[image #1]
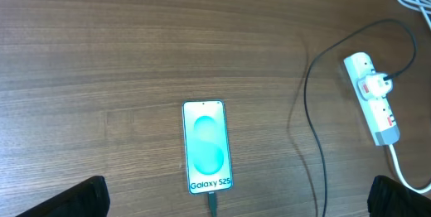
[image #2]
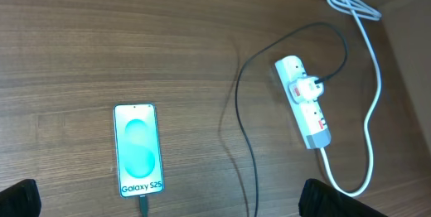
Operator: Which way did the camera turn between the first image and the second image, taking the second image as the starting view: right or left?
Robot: left
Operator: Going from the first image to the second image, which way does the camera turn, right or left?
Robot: right
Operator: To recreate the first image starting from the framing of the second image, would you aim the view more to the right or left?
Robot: left
